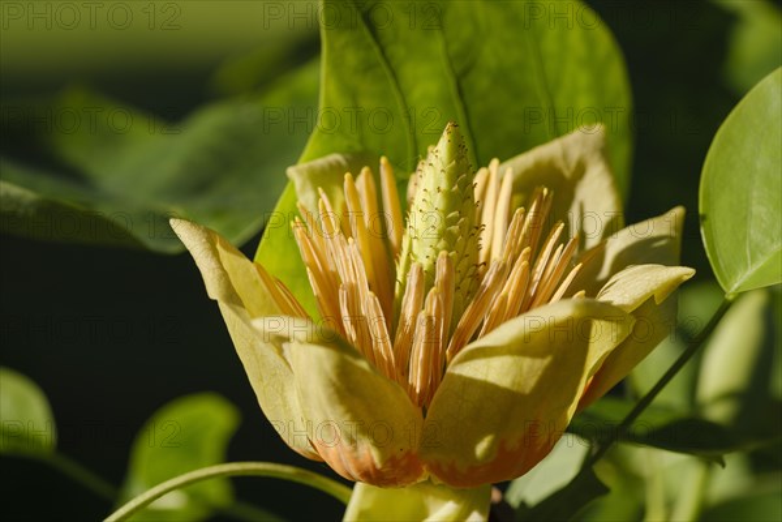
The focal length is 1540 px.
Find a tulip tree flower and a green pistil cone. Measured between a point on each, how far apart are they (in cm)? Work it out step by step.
Tulip tree flower: at (446, 316), depth ~ 18.6 cm
Green pistil cone: at (442, 219), depth ~ 18.8 cm
Difference in the image plane ~ 1.2 cm
Depth difference = 18.8 - 18.6 = 0.2 cm
Total distance = sqrt(difference in the image plane**2 + depth difference**2) = sqrt(1.2**2 + 0.2**2) = 1.2 cm
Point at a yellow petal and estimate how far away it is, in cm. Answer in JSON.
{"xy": [243, 329], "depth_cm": 17.6}
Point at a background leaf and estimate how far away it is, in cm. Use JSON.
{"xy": [747, 191], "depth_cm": 20.4}
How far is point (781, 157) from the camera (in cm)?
20.0
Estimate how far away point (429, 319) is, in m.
0.182
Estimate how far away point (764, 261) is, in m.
0.199
